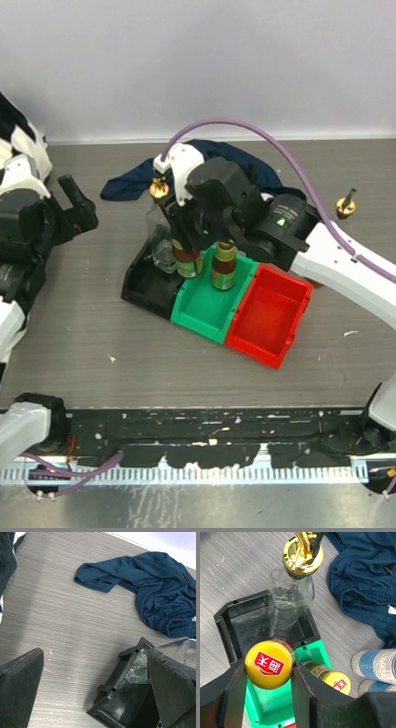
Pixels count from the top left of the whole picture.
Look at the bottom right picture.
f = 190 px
Please work out how wide the round yellow plastic bottle cap located at (x=262, y=674) is. Tell me briefly.
Answer: The width of the round yellow plastic bottle cap located at (x=262, y=674) is 3.2 cm.
Distance of the green plastic bin located at (x=272, y=708) from the lens? Tell me briefly.
Answer: The camera is separated from the green plastic bin located at (x=272, y=708) by 40.1 cm.
